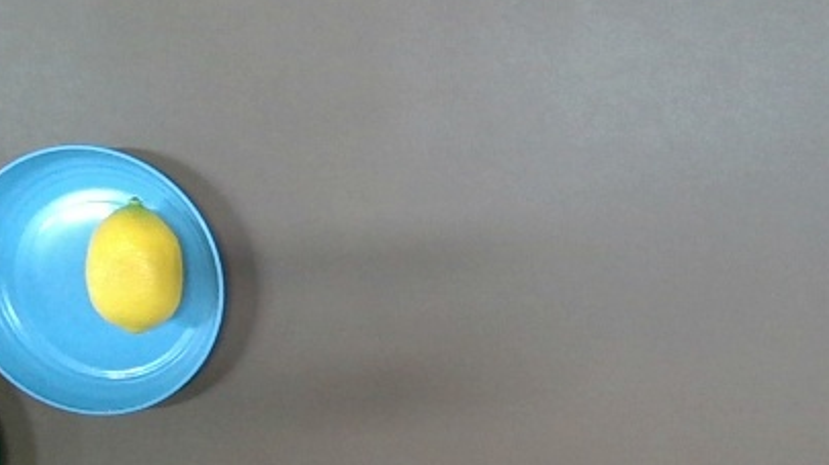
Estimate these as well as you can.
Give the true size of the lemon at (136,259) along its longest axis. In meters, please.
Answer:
0.094
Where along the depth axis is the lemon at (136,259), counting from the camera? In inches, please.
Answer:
21.1
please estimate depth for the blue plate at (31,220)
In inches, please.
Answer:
23.5
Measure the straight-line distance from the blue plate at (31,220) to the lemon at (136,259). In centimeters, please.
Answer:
12.9
